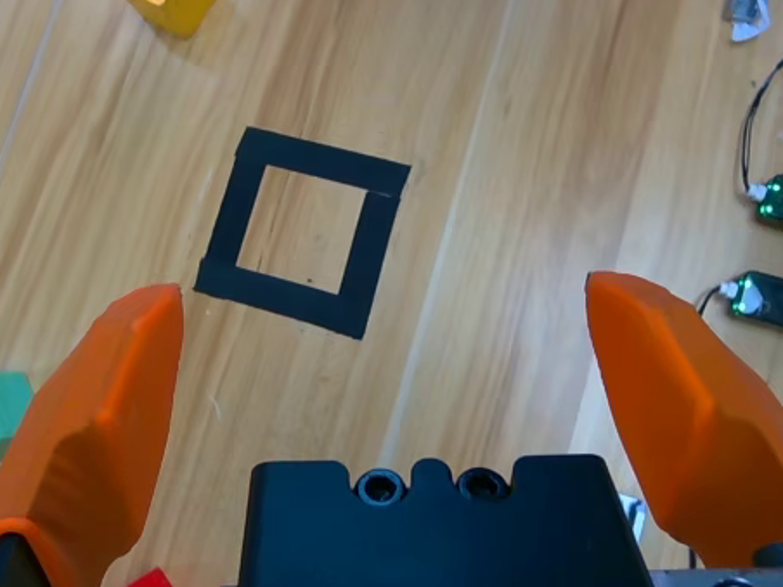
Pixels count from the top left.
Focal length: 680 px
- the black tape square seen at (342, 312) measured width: 0.101m
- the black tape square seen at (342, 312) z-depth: 0.380m
